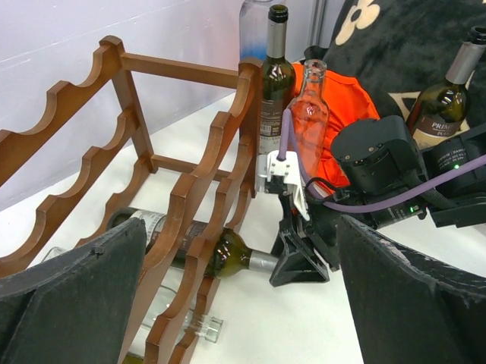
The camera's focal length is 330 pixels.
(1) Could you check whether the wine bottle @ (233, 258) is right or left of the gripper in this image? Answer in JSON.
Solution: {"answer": "left"}
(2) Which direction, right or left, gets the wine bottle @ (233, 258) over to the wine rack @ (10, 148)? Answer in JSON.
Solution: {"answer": "left"}
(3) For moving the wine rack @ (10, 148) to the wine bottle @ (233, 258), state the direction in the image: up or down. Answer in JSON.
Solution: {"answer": "down"}
